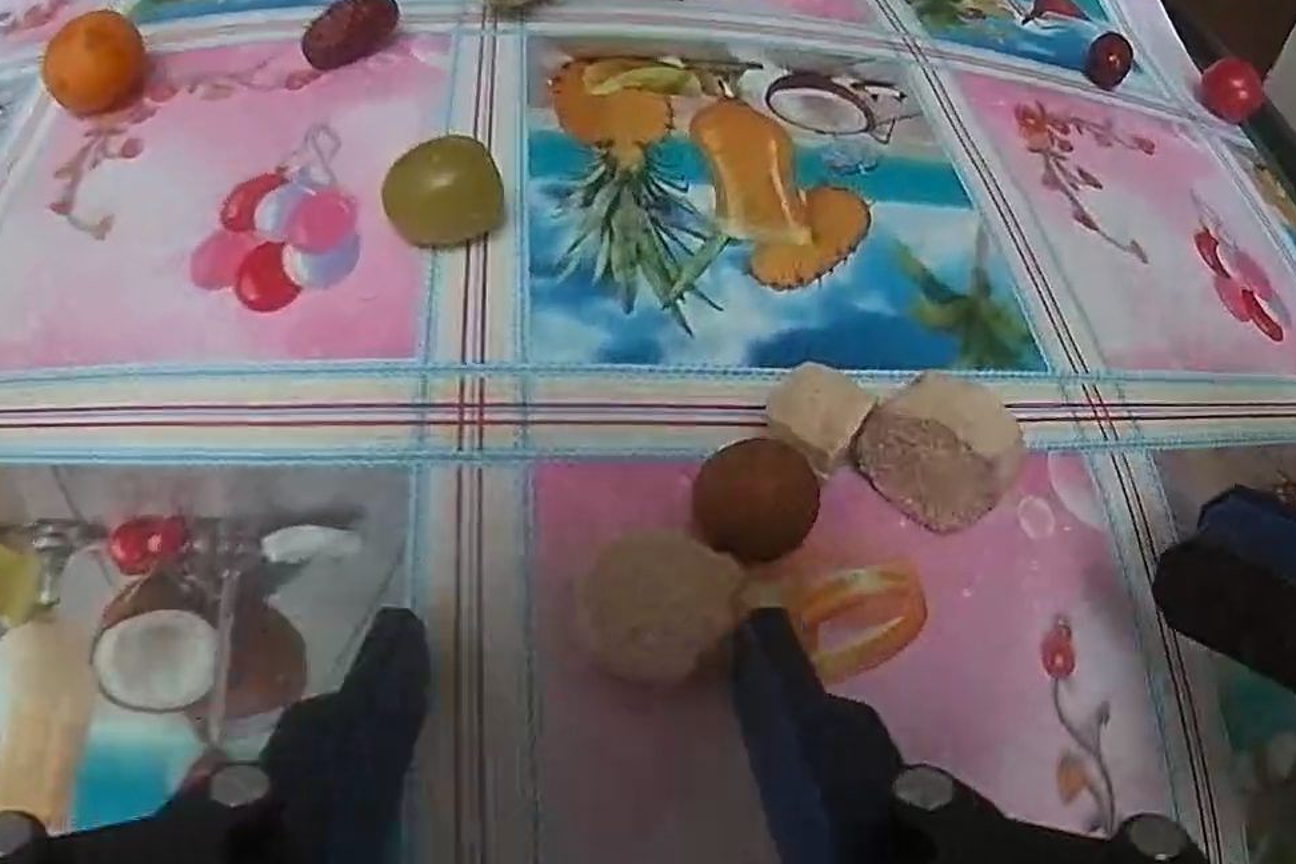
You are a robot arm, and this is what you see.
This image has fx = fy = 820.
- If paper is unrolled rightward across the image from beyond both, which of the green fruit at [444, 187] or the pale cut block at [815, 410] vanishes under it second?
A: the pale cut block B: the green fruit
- A
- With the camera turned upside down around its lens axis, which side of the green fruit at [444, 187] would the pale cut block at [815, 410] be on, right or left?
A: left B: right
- A
